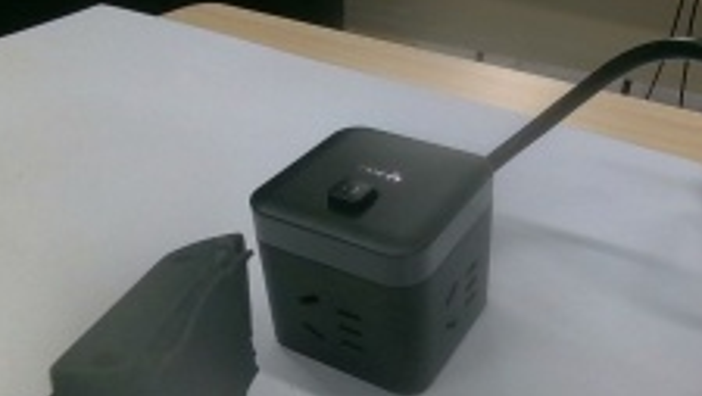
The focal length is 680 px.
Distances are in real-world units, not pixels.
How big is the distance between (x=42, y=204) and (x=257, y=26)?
29.3 centimetres

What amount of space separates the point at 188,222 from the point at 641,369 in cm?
19.1

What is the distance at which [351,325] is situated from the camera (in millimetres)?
203

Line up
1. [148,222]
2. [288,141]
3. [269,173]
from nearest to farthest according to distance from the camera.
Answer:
[148,222] → [269,173] → [288,141]

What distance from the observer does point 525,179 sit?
1.008 feet

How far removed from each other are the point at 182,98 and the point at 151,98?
1.8cm

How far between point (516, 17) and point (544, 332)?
1.404m

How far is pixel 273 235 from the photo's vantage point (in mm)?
202

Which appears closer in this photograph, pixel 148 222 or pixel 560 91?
pixel 148 222

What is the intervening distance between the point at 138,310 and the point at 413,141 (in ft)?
0.508

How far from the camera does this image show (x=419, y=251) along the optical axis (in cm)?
17.9

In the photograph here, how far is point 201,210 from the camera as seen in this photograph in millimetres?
305

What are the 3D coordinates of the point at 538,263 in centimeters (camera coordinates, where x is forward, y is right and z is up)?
(25.7, 7.3, -2.5)

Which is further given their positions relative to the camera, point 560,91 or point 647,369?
point 560,91

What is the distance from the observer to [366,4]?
5.697ft

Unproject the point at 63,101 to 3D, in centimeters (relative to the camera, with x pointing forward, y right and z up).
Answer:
(41.3, -16.4, 5.5)

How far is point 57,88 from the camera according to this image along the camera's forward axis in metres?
0.431

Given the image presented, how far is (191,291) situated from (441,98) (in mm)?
315

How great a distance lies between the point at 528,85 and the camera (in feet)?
1.455

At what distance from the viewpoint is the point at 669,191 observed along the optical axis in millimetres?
291

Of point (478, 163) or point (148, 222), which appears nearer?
point (478, 163)

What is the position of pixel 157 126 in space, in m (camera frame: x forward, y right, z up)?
(0.380, -0.102, 0.038)

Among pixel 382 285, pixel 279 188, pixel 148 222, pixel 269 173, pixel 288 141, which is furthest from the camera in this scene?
pixel 288 141
